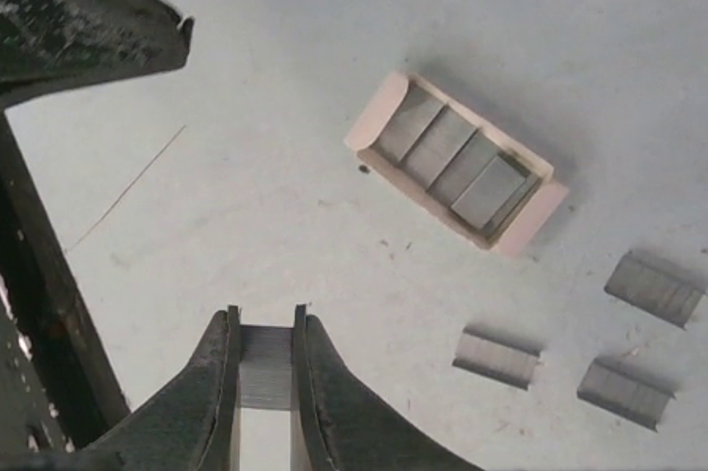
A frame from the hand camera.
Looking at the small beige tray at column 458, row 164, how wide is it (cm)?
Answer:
3.3 cm
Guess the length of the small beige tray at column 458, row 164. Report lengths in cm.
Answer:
6.6 cm
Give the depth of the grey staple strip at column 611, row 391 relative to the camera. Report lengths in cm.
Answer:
22.2 cm
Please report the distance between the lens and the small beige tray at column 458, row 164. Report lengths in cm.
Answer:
22.3 cm
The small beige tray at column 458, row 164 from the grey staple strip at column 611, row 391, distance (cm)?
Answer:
9.0 cm
